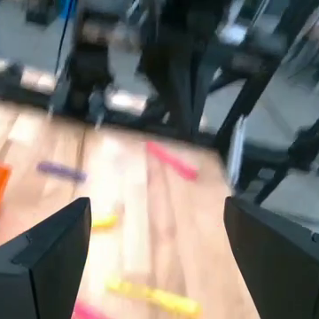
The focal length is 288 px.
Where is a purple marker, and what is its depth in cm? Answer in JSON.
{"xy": [61, 171], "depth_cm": 51.3}
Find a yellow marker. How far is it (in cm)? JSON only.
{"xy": [148, 297], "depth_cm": 38.6}
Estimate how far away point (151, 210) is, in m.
0.514
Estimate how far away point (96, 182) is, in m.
0.524
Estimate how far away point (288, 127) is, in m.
3.171
